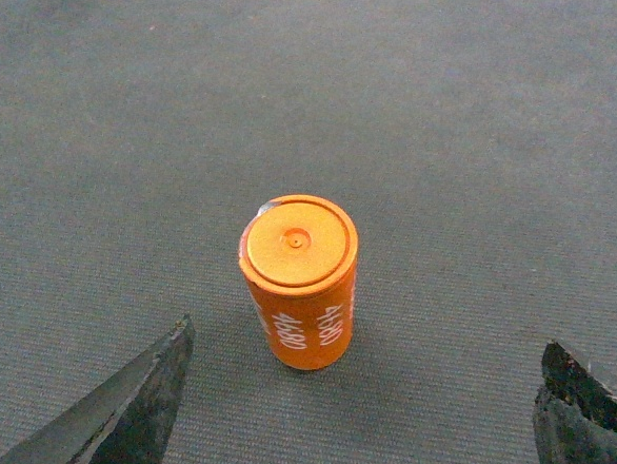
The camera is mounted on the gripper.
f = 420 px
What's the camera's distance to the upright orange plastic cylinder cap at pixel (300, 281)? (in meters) 0.147
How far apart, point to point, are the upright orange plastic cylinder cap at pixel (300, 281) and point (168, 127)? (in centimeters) 24.6
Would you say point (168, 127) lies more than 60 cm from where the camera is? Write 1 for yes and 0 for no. 0
